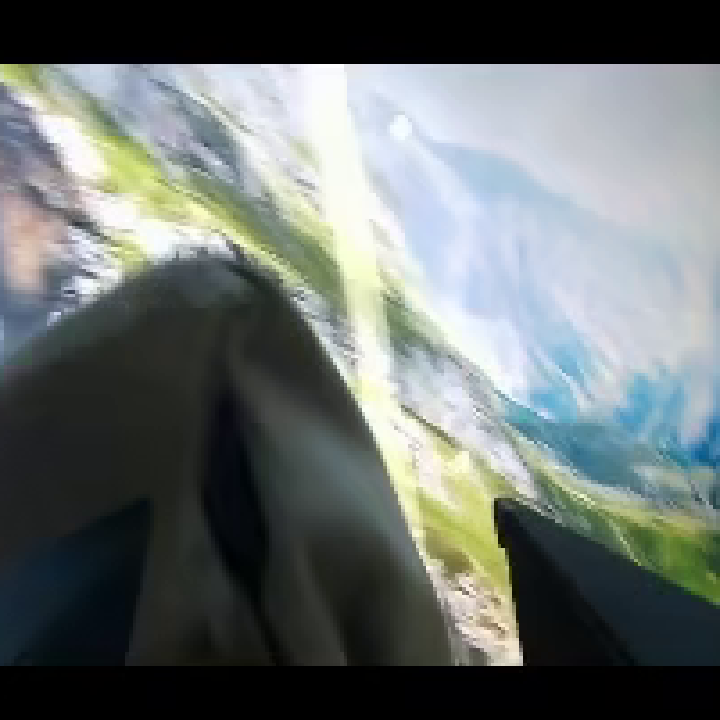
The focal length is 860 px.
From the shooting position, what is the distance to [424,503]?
47.8cm

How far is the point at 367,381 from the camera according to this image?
47.1 centimetres

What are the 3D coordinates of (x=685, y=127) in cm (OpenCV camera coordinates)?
(27.8, -19.9, 75.3)

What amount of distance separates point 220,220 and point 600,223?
32.4 centimetres

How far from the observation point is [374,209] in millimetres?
503

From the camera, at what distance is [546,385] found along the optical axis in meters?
0.564

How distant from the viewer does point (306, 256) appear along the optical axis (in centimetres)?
46.4

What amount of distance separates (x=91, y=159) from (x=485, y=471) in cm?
28.1

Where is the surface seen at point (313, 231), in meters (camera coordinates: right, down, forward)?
(-0.026, -0.071, 0.472)

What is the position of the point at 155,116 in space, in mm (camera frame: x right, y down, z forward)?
(-101, -121, 424)

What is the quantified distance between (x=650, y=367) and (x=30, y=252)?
454mm

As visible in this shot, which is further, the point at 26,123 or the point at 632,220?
the point at 632,220

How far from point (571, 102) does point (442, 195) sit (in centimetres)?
17.8

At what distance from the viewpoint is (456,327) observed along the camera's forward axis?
0.523 meters

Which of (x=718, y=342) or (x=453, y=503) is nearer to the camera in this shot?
(x=453, y=503)

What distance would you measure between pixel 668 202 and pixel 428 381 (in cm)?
32.6

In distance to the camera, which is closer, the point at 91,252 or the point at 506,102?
the point at 91,252

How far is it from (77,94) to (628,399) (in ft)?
1.372

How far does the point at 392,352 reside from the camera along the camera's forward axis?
19.17 inches

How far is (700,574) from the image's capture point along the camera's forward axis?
24.86 inches

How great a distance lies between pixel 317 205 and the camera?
0.477 metres
